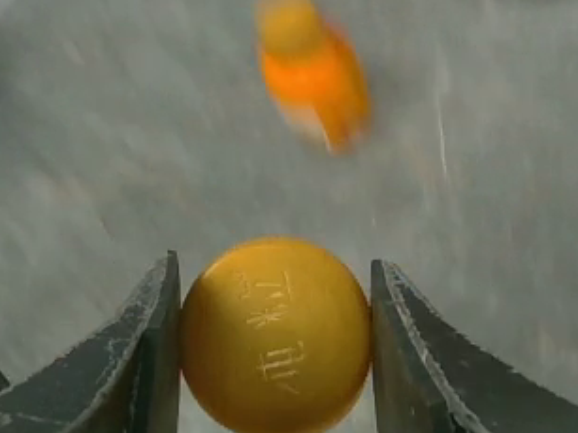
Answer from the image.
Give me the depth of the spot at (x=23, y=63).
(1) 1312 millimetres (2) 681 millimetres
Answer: 2
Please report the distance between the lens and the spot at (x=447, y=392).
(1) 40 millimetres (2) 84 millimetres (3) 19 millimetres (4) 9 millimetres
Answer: 2
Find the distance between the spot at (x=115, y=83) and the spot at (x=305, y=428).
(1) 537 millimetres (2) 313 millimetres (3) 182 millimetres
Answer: 1
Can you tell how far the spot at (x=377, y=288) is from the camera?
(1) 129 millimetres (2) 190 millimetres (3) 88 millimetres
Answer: 1
